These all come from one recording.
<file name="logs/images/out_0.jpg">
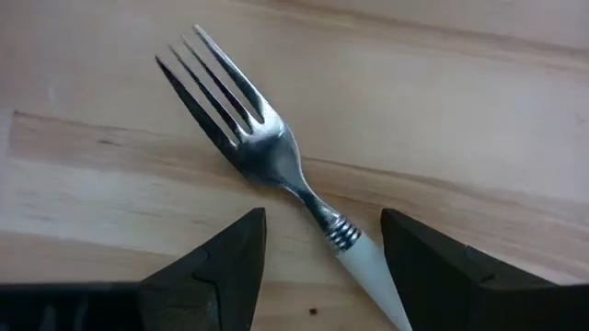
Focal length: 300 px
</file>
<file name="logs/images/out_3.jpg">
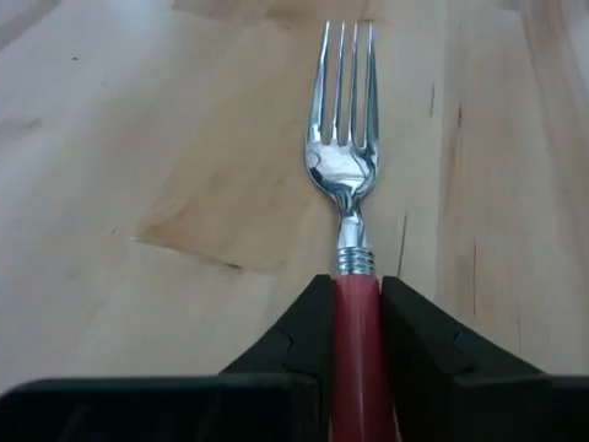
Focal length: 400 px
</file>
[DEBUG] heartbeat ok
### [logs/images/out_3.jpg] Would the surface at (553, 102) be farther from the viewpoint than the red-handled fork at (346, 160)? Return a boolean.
true

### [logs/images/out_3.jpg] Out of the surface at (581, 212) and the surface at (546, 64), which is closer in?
the surface at (581, 212)

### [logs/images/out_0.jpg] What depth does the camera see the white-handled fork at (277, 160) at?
Maybe 108 mm.

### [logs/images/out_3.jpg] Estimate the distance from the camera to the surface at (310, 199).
116 mm.

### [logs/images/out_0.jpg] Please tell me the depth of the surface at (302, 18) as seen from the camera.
It's 109 mm away.

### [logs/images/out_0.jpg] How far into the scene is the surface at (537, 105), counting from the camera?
Approximately 113 mm.

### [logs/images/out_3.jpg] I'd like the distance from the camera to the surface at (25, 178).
The camera is 114 mm from the surface at (25, 178).

